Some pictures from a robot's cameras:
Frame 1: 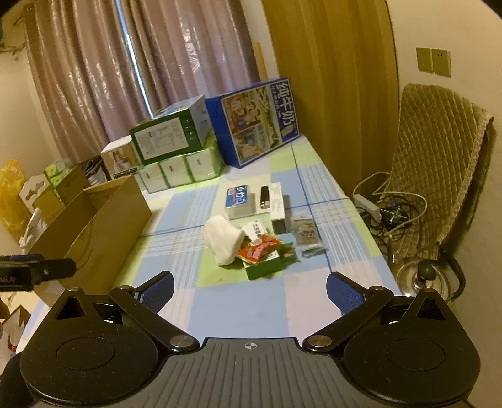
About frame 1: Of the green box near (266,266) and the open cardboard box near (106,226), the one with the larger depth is the open cardboard box.
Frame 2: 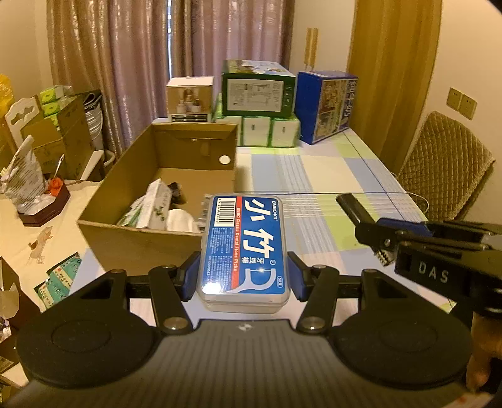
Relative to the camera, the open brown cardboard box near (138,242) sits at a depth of 272 millimetres.
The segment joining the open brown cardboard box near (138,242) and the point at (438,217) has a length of 1099 millimetres.
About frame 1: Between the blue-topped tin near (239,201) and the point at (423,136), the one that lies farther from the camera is the point at (423,136).
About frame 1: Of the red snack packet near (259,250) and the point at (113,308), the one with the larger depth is the red snack packet near (259,250).
